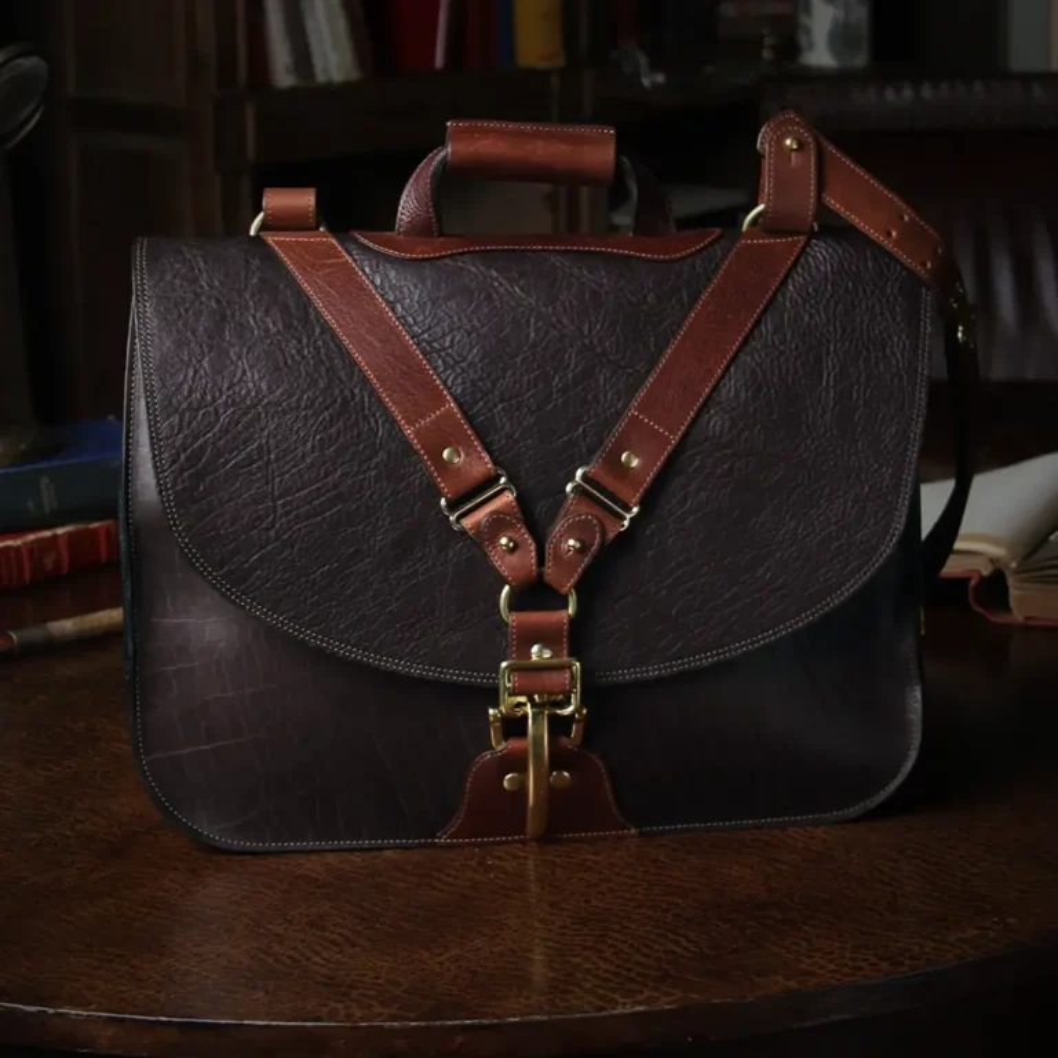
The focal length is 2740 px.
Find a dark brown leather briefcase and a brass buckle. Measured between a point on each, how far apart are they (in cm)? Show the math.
Dark brown leather briefcase: at (558, 526), depth ≈ 146.5 cm
Brass buckle: at (537, 729), depth ≈ 146.7 cm
Offset across the image ≈ 10.9 cm
Depth offset = 146.7 − 146.5 = 0.2 cm
Straight-line distance = √(offset across the image² + depth offset²) = √(10.9² + 0.2²) = 10.9 cm
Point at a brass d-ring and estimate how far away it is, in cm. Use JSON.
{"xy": [509, 604], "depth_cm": 146.2}
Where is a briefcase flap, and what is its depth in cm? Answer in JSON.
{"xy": [543, 418], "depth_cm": 147.9}
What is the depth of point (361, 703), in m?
1.474
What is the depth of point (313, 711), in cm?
147.1
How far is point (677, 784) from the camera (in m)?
1.494
